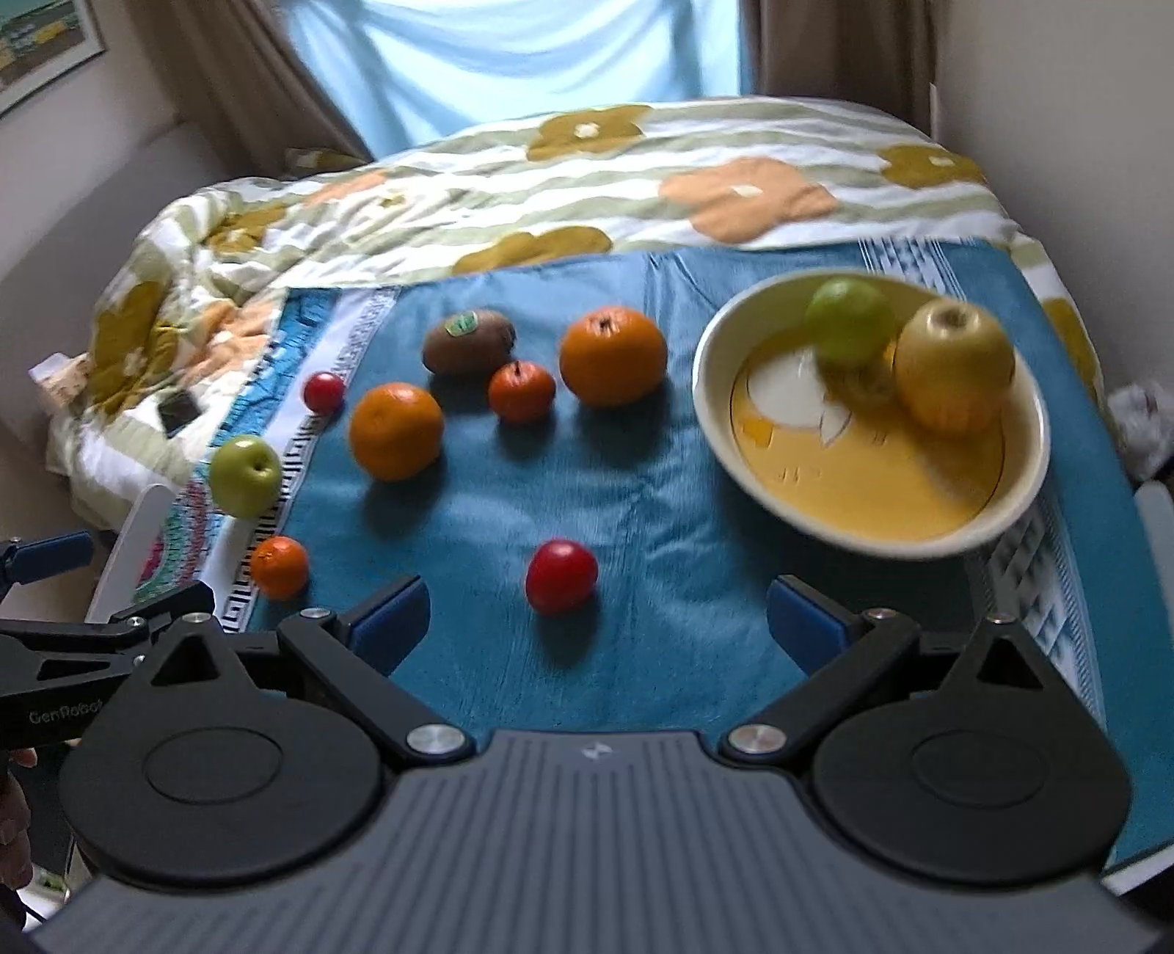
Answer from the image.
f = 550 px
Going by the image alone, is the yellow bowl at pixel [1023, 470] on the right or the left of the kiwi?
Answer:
right
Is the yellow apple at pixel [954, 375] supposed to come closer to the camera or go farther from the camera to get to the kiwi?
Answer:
farther
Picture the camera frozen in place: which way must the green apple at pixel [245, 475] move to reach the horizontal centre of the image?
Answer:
right
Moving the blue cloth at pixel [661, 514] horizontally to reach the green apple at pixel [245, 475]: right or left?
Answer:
left
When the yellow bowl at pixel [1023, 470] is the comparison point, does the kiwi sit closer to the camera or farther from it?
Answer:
farther
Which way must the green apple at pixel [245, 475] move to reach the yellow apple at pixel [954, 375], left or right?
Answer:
right
